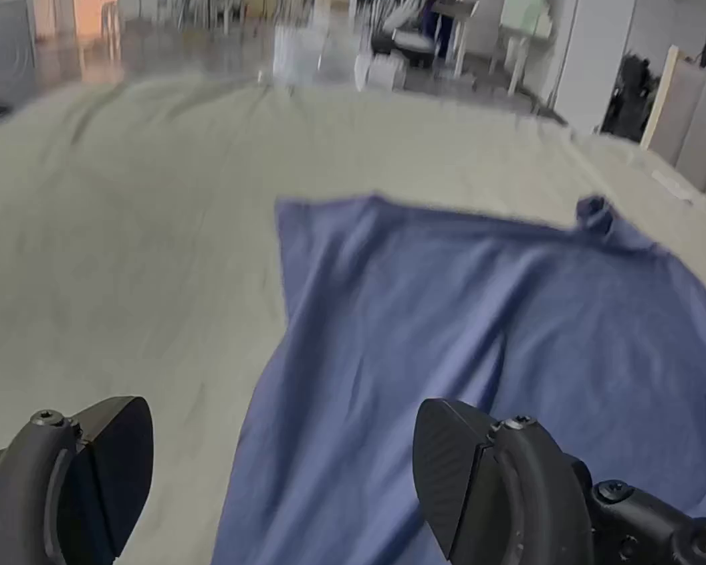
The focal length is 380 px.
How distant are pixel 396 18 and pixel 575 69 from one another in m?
1.918

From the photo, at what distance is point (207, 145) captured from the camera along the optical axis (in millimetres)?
530

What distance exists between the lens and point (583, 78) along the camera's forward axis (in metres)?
2.512

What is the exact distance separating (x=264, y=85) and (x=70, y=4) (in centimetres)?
727.7

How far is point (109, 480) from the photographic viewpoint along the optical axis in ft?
0.239

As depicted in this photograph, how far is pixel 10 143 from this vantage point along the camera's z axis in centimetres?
46.9

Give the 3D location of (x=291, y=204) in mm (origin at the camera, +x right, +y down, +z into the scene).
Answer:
(-71, -92, 439)

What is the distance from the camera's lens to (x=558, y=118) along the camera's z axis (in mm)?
3020

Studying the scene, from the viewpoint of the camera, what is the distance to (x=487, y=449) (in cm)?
8.2

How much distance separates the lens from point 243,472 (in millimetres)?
220

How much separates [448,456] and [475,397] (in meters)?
0.206

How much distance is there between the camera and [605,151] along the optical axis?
2.908ft

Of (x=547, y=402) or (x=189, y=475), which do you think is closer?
(x=189, y=475)

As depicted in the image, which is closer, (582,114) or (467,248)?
(467,248)

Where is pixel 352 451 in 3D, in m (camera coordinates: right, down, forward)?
(0.003, 0.114, 0.244)

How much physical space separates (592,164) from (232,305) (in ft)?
2.837

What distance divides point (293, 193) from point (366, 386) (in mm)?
272

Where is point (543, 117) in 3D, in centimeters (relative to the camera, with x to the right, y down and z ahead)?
(185.0, -145.6, 310.2)

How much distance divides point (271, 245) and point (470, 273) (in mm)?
211

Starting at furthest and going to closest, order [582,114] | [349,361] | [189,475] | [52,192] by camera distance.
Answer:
[582,114] → [52,192] → [349,361] → [189,475]

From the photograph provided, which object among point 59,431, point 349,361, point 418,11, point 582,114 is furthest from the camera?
point 418,11

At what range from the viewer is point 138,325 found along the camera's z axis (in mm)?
278

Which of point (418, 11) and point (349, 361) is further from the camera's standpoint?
point (418, 11)
